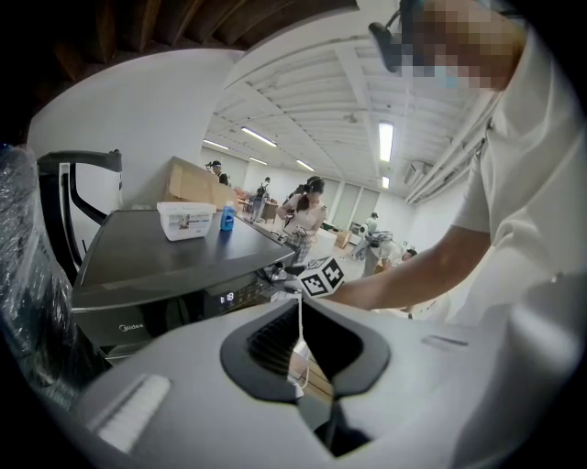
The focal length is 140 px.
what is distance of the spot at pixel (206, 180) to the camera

0.92 m.

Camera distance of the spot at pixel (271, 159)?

4.94 m.

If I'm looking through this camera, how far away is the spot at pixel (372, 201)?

4.43 m.

